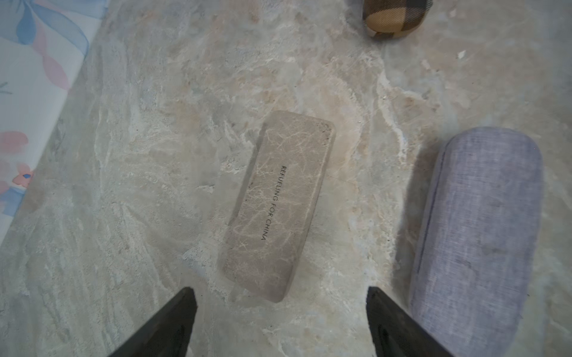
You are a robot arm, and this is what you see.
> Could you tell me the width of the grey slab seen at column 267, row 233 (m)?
0.067 m
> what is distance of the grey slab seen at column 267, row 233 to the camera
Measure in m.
0.182 m
